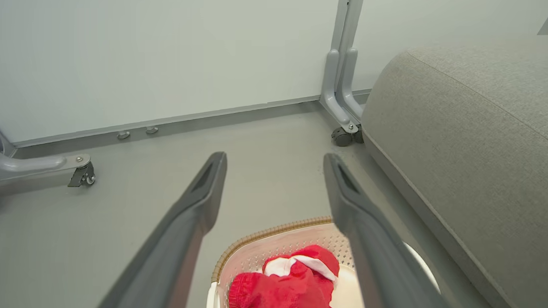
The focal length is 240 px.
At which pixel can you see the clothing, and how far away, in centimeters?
(282, 294), 35.0 centimeters

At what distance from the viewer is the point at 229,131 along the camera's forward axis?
87.0 centimetres

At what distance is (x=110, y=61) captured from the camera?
0.625 metres

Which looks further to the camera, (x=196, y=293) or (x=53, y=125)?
(x=53, y=125)

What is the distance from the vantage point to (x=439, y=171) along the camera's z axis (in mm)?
463

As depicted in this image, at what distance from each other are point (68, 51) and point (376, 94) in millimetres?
777

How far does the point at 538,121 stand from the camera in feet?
1.129

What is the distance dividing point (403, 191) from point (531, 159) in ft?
0.848

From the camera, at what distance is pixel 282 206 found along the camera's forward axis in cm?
64.3

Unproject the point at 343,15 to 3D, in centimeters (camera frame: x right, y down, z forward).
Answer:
(20.6, -41.2, 73.9)

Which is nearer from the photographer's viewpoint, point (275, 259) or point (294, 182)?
point (275, 259)

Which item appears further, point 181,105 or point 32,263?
point 181,105

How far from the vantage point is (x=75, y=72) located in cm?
61.4

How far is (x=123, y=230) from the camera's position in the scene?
572 mm

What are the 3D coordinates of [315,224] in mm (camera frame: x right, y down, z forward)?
(74, 126, 430)

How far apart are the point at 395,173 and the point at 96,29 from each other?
80.0 cm

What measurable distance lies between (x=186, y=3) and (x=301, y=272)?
66.0 cm

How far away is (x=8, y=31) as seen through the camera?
1.687 ft
